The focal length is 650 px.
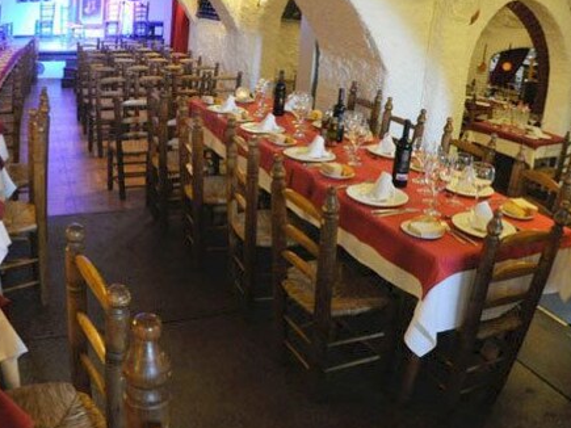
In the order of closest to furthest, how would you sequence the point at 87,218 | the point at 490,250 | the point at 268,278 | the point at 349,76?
the point at 490,250, the point at 268,278, the point at 87,218, the point at 349,76

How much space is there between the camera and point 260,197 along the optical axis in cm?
505

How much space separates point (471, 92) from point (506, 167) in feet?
6.40

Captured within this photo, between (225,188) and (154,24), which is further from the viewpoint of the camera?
(154,24)

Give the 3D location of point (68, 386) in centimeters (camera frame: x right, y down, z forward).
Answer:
(-79, 63, 242)

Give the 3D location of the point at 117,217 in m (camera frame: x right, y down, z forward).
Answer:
(-1.42, 0.02, 5.54)

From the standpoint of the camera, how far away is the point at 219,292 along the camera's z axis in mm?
4244

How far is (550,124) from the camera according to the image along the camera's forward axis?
7330 mm

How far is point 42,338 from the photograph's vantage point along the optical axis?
144 inches

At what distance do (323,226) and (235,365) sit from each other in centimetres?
108

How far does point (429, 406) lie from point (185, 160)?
2291 mm

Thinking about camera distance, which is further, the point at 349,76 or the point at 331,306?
the point at 349,76

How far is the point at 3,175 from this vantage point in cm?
449

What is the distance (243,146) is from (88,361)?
86.0 inches

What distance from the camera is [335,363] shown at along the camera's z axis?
355cm

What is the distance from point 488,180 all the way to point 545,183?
32cm

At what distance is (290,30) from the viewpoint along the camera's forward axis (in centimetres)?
1015

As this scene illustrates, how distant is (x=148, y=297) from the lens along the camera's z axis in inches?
164

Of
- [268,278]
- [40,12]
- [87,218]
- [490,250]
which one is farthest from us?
[40,12]

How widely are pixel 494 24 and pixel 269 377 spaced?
6.87 m

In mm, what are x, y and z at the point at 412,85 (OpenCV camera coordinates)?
(1267, -1272, 6393)

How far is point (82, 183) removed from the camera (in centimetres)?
657

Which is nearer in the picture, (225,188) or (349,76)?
(225,188)
